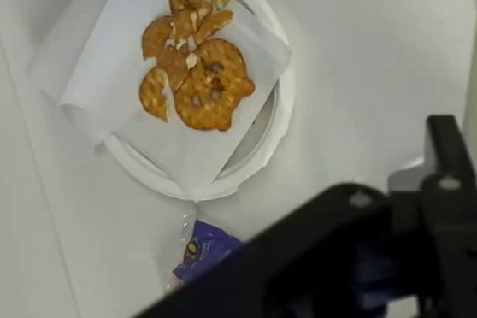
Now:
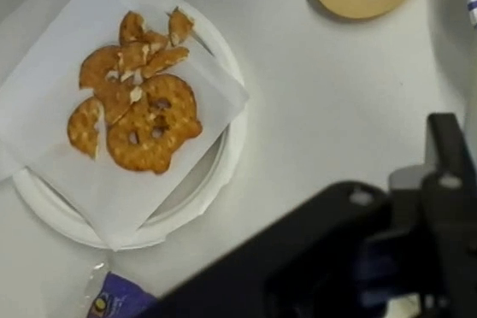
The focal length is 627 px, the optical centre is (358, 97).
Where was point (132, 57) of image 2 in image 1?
[183, 26]
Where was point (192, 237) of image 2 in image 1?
[262, 185]
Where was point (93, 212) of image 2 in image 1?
[174, 169]
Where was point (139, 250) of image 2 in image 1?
[218, 200]
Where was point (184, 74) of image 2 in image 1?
[230, 37]
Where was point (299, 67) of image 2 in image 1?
[339, 16]
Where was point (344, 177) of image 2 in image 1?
[393, 121]
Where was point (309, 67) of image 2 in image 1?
[348, 15]
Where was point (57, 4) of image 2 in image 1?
out of view
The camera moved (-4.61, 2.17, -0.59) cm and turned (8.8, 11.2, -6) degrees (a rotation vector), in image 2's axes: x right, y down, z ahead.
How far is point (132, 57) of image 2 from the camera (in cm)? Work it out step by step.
Match in image 1: (183, 26)
Lens distortion: small
Corrected for the turn = (183, 26) rotated by (-8.8, -11.2, 6) degrees = (48, 95)
Shift in x = 48 - 132 = -84 px
Pixels from centre = 48 - 358 = -310 px
Depth = (focal length · move right - pixels from centre · move ahead) / shift = (627 · (-4.61) - (-310) · (-0.59)) / (-84) = (-2890.47 - 182.9) / (-84) = -3073.37 / (-84) = 36.6 cm
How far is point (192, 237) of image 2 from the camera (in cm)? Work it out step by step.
Match in image 1: (262, 185)
Lens distortion: small
Corrected for the turn = (262, 185) rotated by (-8.8, -11.2, 6) degrees = (110, 275)
Shift in x = 110 - 192 = -82 px
Pixels from centre = 110 - 358 = -248 px
Depth = (focal length · move right - pixels from centre · move ahead) / shift = (627 · (-4.61) - (-248) · (-0.59)) / (-82) = (-2890.47 - 146.32) / (-82) = -3036.79 / (-82) = 37.0 cm
